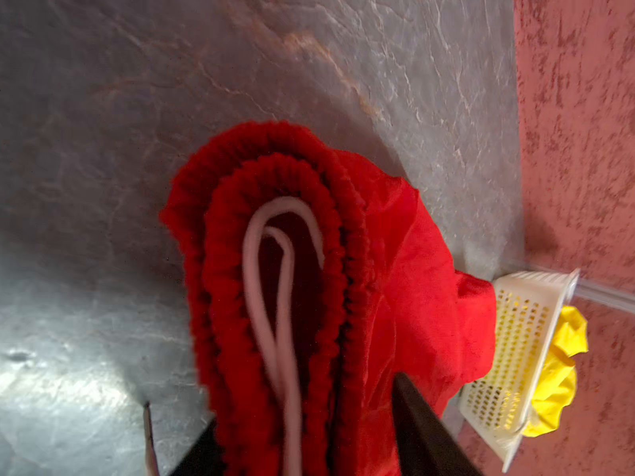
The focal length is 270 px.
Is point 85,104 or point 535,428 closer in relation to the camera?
point 85,104

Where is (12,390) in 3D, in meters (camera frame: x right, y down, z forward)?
(-0.107, 0.050, 0.097)

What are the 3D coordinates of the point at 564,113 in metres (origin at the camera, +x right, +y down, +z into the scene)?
(0.358, -0.168, 0.373)

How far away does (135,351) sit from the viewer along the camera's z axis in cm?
12.1

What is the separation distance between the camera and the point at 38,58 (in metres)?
0.083

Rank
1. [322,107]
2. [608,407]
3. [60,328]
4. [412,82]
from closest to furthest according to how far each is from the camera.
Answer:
[60,328]
[322,107]
[412,82]
[608,407]

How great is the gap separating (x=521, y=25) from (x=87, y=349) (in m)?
0.502

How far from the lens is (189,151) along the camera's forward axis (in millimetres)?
115

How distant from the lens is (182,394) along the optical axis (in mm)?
140

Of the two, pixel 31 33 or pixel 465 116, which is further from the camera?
pixel 465 116

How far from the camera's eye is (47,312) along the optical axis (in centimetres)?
9.8

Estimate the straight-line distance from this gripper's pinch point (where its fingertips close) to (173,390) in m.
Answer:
0.088

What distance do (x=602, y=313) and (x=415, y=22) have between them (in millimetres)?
843

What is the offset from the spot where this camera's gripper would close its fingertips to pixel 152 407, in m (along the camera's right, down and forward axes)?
(-0.081, 0.026, 0.037)

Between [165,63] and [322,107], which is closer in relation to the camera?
[165,63]

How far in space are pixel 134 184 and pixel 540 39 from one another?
46.5 cm

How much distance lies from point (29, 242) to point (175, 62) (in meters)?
0.077

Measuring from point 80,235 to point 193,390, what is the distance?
91mm

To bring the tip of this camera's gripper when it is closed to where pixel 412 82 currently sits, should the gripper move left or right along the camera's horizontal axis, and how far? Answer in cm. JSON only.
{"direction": "right", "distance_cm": 7.1}

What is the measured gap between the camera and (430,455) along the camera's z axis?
0.061m

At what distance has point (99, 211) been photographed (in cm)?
10.1

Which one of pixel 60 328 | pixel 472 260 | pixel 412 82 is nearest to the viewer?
pixel 60 328

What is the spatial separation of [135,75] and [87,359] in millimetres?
105

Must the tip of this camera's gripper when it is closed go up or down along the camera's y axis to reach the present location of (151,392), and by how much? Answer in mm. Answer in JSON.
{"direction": "down", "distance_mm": 18}

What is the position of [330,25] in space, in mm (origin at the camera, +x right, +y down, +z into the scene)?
(7, -108, 145)

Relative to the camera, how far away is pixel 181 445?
14.8 centimetres

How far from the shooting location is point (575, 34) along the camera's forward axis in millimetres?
301
